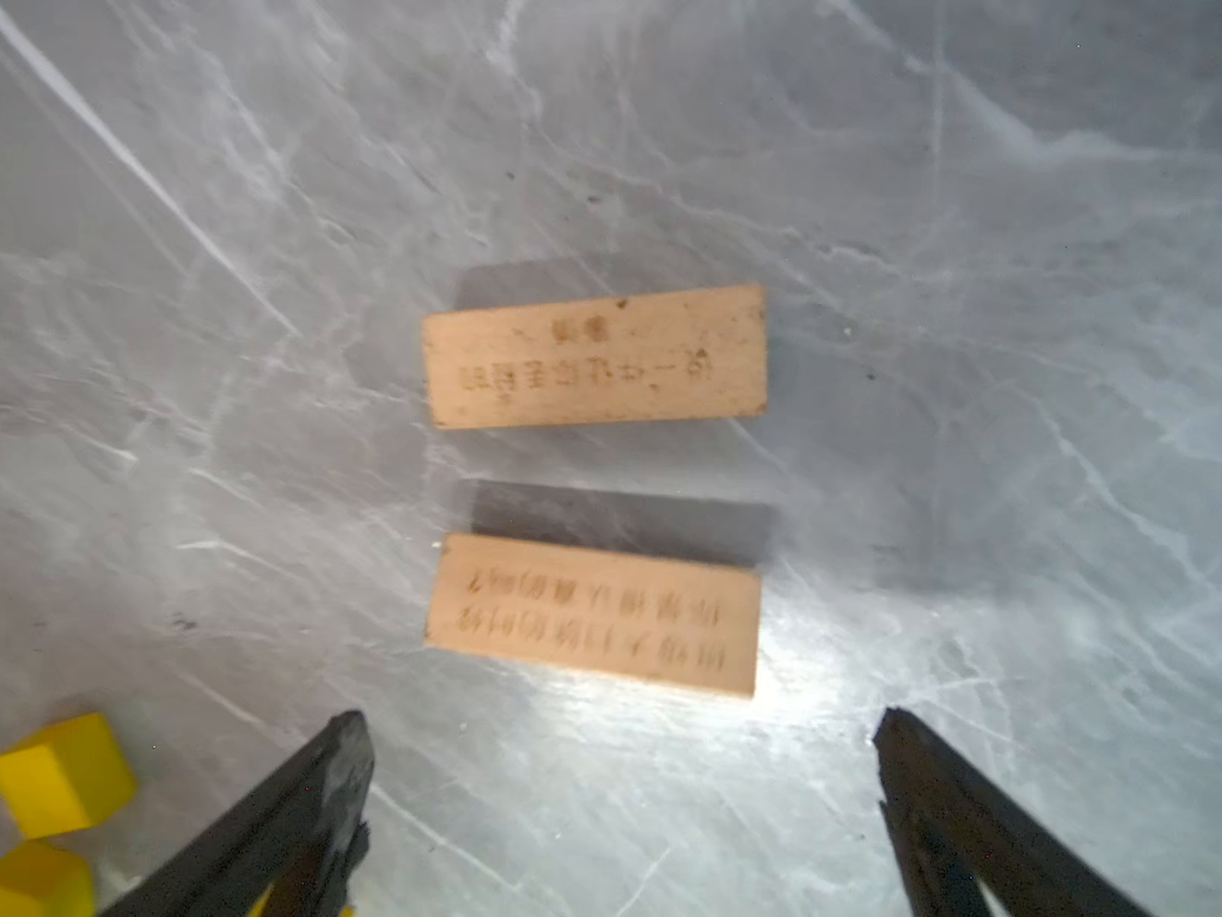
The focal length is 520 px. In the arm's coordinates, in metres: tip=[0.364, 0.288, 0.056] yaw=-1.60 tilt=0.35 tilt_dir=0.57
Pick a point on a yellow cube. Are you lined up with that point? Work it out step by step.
Yellow cube: pixel (63, 775)
Where the gripper would land: (638, 666)
Offset right in the image ≈ -0.184 m
Offset up in the image ≈ -0.058 m
Image right, in the arm's axes = (cos(yaw), sin(yaw)) = (cos(-1.60), sin(-1.60)) = (-0.029, -1.000)
Image up, in the arm's axes = (-sin(yaw), cos(yaw)) = (1.000, -0.029)
Move = offset right * image right + offset up * image up = -0.184 * (-0.029, -1.000) + (-0.058) * (1.000, -0.029) = (-0.053, 0.186) m
Target = tip + move = (0.364, 0.288) + (-0.053, 0.186) = (0.311, 0.474) m
Length of the move = sqrt((-0.053)^2 + 0.186^2) = 0.193 m
Lined up (within 0.02 m)? 0.193 >= 0.02, so no
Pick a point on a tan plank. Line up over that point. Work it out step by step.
Tan plank: pixel (668, 354)
Where the gripper would land: (638, 666)
Offset right in the image ≈ 0.006 m
Offset up in the image ≈ 0.065 m
Image right, in the arm's axes = (cos(yaw), sin(yaw)) = (cos(-1.60), sin(-1.60)) = (-0.029, -1.000)
Image up, in the arm's axes = (-sin(yaw), cos(yaw)) = (1.000, -0.029)
Move = offset right * image right + offset up * image up = 0.006 * (-0.029, -1.000) + 0.065 * (1.000, -0.029) = (0.065, -0.008) m
Target = tip + move = (0.364, 0.288) + (0.065, -0.008) = (0.429, 0.280) m
Length of the move = sqrt(0.065^2 + (-0.008)^2) = 0.065 m
Already lined up (within 0.02 m)? 0.065 >= 0.02, so no
